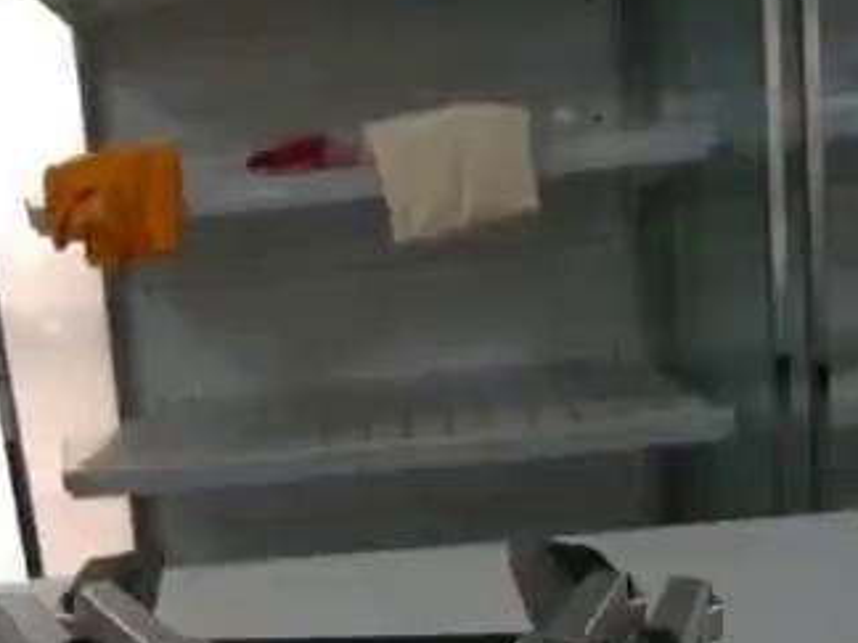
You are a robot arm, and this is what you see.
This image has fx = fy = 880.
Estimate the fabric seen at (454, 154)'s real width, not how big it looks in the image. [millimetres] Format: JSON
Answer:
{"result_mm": 188}
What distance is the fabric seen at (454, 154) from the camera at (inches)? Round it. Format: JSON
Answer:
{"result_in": 43}
